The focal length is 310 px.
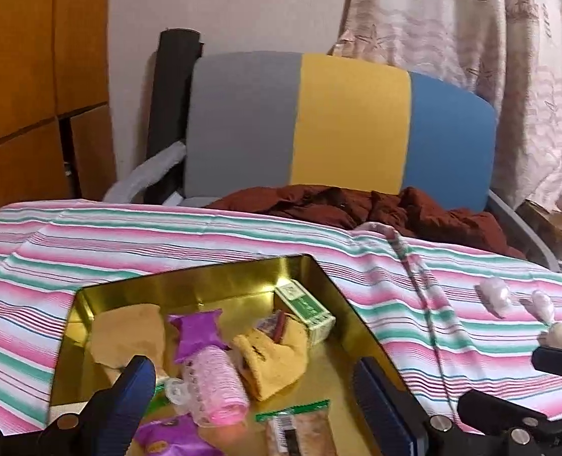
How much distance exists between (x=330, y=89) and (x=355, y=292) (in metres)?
0.790

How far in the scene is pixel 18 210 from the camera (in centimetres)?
54.7

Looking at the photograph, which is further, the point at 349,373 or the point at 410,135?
the point at 410,135

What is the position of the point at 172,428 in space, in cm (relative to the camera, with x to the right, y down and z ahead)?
(-7.6, 14.2, 17.7)

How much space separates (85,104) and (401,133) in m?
1.239

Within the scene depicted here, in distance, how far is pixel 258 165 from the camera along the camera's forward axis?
103.9 cm

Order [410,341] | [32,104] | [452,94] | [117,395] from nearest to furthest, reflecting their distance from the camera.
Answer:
1. [117,395]
2. [410,341]
3. [32,104]
4. [452,94]

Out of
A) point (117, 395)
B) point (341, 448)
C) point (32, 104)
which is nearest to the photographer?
point (117, 395)

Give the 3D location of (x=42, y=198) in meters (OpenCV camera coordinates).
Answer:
(-0.845, -0.142, 0.871)

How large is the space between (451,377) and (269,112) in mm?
932

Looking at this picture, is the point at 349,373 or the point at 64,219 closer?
the point at 349,373

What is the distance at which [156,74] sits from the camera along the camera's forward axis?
1.066 meters

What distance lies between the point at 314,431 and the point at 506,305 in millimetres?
368

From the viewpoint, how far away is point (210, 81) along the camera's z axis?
0.992 m

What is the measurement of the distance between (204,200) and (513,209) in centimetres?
119.2

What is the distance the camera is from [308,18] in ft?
3.420

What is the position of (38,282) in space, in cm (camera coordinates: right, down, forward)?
(-35.5, 6.7, 34.7)

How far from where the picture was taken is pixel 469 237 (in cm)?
59.7

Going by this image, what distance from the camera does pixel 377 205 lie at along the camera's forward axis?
0.897 m

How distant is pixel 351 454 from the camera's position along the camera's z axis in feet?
0.655

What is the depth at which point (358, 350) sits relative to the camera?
275 millimetres

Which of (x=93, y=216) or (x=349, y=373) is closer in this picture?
(x=349, y=373)

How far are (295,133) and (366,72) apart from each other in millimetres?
342
